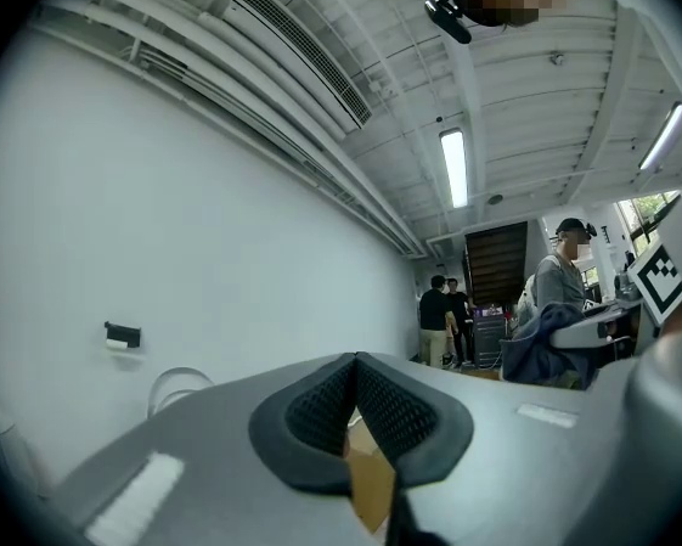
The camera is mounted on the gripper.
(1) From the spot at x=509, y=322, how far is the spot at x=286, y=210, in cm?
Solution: Around 334.5 cm
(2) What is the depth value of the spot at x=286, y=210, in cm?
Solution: Around 147.0 cm
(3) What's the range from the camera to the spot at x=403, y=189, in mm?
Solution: Around 2218 mm
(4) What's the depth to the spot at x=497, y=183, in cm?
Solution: Around 181.5 cm
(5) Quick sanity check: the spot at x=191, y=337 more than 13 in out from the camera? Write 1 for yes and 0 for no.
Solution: 1
